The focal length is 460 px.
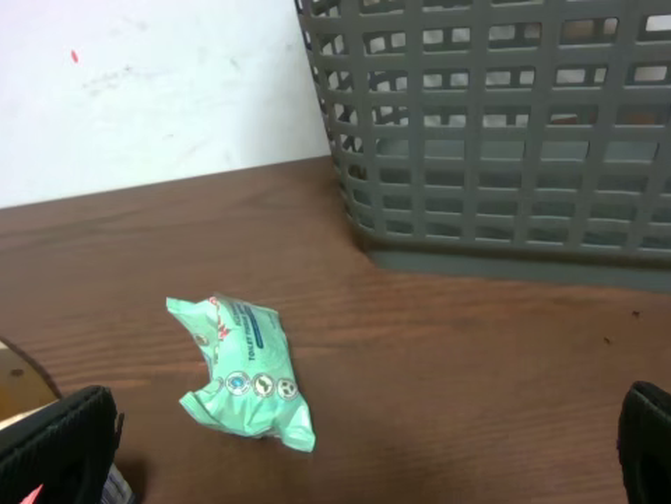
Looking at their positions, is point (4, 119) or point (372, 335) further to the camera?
point (4, 119)

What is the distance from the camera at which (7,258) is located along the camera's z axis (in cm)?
48.8

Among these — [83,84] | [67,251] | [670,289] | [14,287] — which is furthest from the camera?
[83,84]

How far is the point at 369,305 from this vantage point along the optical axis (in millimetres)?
364

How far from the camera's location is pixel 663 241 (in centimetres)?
30.8

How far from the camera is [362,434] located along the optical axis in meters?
0.27

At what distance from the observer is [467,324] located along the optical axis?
335 millimetres

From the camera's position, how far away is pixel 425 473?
24.6 cm

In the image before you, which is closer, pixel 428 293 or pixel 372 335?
pixel 372 335

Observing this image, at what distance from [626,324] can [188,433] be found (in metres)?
0.31

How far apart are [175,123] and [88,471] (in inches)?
21.75

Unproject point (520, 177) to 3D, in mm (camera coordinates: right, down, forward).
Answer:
(124, -50, 305)

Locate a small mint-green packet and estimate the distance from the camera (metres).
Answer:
[243, 370], 0.264 metres

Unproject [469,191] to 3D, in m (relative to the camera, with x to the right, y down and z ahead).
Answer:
(0.094, -0.043, 0.321)

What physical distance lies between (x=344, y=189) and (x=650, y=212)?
214 millimetres

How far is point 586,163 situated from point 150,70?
0.48 metres

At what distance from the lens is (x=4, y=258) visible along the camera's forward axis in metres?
0.49

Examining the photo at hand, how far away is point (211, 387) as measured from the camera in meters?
0.26
